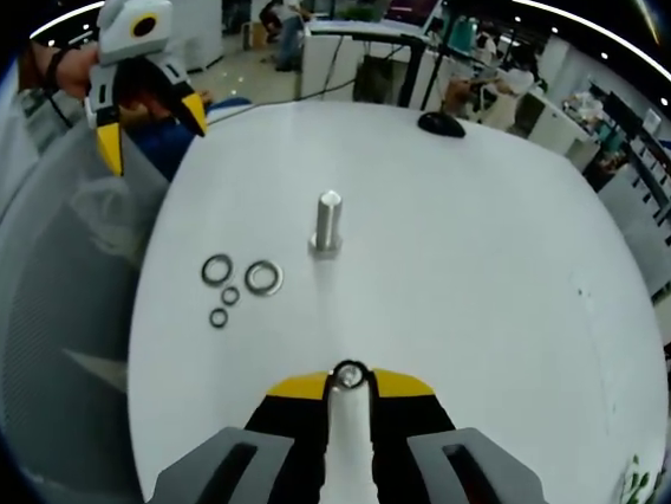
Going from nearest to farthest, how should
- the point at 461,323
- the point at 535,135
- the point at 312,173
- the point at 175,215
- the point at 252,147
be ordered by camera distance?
the point at 461,323, the point at 175,215, the point at 312,173, the point at 252,147, the point at 535,135

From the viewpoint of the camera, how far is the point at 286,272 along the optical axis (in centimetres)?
23.1

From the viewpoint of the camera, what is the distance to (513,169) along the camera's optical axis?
1.362 feet

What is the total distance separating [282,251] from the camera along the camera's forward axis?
0.244 m

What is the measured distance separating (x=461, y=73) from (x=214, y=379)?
2.453m

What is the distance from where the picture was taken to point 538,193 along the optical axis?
383 millimetres

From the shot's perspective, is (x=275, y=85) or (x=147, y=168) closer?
(x=147, y=168)

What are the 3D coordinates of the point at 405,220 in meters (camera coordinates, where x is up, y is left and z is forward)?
(0.037, -0.082, 0.284)

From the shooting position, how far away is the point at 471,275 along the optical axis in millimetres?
249

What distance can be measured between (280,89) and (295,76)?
0.595 m

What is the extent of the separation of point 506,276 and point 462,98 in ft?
6.827

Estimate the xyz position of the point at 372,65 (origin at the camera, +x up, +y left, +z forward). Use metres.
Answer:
(1.771, -0.340, 1.875)

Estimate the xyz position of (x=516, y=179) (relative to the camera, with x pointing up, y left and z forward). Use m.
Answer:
(0.151, -0.365, 0.394)

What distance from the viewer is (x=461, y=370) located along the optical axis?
188mm

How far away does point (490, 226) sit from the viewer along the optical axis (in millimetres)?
299

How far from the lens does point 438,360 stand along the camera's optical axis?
0.194m

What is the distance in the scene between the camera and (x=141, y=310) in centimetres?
18.9

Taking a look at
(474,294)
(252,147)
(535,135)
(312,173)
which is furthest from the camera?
(535,135)

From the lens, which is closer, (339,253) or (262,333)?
(262,333)

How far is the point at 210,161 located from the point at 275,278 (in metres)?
0.227

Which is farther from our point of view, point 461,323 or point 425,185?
point 425,185

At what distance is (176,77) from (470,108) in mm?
2272

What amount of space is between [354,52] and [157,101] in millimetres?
1982
